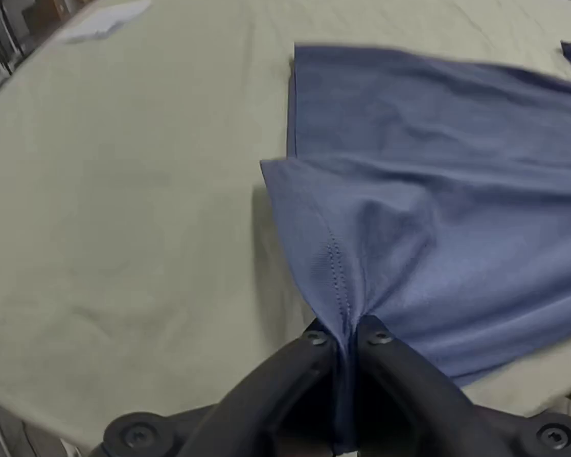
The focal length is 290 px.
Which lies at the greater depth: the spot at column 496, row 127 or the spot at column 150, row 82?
spot at column 150, row 82

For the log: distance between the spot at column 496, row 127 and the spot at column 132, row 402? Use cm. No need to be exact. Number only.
36

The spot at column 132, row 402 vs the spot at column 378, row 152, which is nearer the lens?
spot at column 132, row 402

